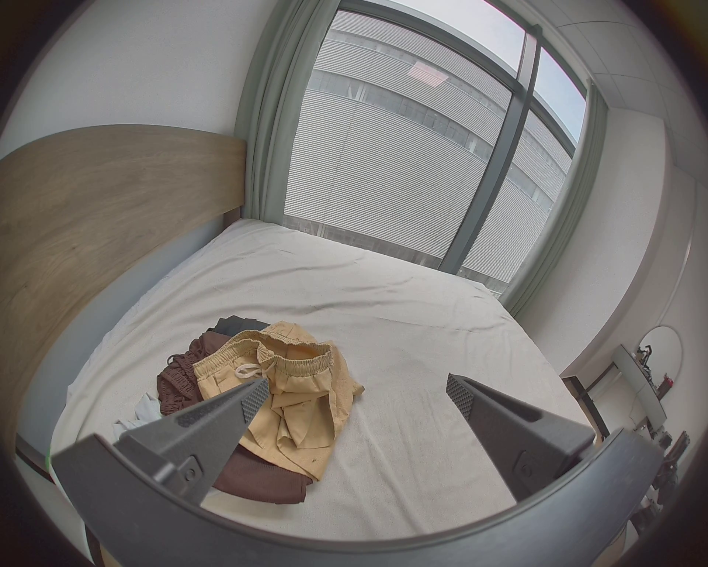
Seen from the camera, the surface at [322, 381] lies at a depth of 30.0 cm.
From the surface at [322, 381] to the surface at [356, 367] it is 21.0 cm.
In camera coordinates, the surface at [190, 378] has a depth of 27.1 cm.
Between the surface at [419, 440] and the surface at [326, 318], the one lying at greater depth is the surface at [326, 318].
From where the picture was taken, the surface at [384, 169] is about 114.4 cm away.
